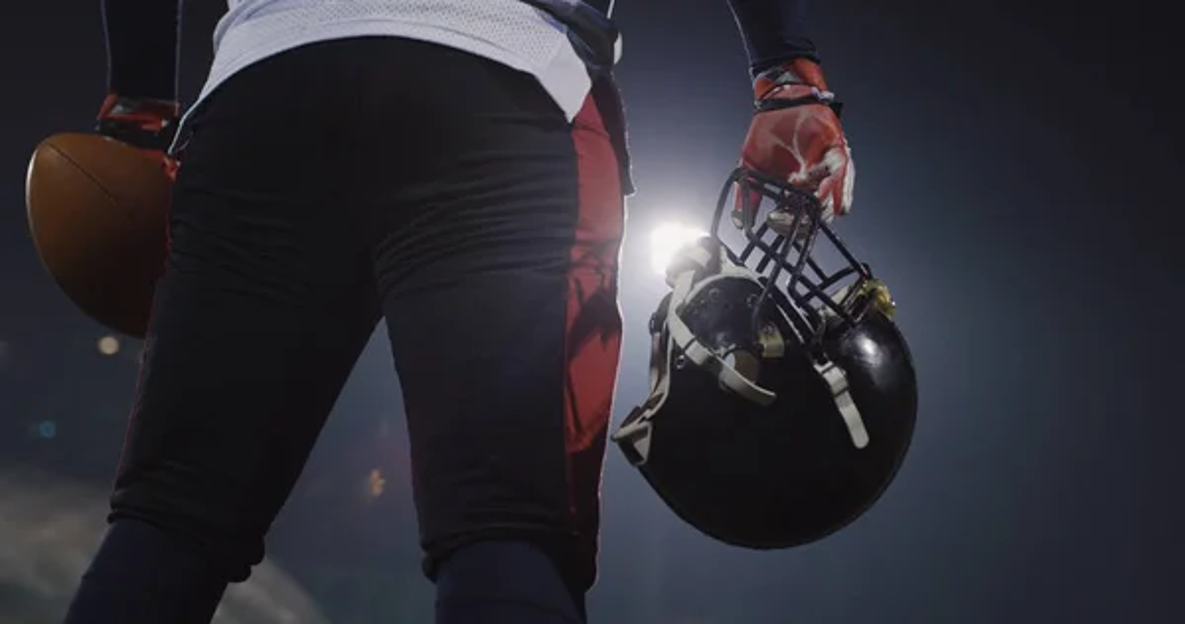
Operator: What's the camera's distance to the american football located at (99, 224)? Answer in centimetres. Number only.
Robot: 144.3
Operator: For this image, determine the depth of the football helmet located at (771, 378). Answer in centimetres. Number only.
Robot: 132.0
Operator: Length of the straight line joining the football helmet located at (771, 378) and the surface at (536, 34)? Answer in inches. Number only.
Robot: 14.3
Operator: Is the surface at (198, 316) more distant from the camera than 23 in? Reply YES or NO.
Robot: YES
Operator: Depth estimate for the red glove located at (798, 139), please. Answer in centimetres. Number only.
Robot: 136.3
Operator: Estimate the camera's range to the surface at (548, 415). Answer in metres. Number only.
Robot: 1.099
